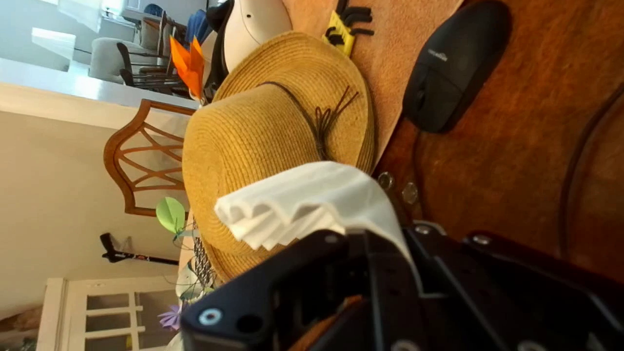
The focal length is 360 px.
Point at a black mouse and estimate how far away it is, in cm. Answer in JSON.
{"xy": [456, 68], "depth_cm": 26.0}
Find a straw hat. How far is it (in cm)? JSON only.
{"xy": [253, 142], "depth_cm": 32.9}
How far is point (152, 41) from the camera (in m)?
3.045
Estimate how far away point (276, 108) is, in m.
0.358
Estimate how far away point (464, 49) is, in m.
0.257
